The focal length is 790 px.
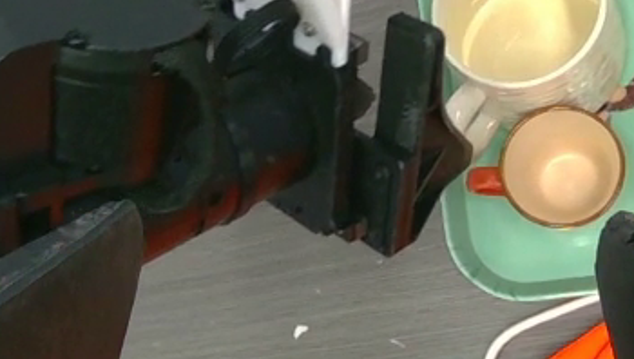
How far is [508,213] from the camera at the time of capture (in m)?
0.46

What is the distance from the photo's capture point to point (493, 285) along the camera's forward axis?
449 millimetres

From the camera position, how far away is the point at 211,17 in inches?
8.24

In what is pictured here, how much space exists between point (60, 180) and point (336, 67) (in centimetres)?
10.4

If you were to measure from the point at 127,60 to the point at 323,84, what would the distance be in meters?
0.10

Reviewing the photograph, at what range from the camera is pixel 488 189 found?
42.4 cm

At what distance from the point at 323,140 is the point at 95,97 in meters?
0.11

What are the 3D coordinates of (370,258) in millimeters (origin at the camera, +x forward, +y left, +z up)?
(495, -35, -49)

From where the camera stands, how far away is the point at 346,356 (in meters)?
0.49

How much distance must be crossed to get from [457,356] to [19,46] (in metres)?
0.34

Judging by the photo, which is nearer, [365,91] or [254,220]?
[365,91]

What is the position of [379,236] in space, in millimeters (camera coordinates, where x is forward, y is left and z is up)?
(326, -27, -23)

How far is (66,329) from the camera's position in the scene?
0.393 ft

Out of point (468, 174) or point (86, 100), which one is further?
point (468, 174)

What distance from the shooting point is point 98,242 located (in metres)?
0.13

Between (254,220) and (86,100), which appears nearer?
(86,100)

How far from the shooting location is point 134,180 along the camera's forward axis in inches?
9.31

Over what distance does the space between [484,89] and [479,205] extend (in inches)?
3.65

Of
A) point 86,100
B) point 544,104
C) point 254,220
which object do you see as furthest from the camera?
point 254,220

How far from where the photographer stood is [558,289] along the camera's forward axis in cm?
44.1

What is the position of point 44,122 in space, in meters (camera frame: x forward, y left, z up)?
(0.206, 0.069, 0.015)

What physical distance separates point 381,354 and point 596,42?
22.6 cm

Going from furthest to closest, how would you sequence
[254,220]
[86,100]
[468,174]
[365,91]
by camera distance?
[254,220] > [468,174] > [365,91] > [86,100]
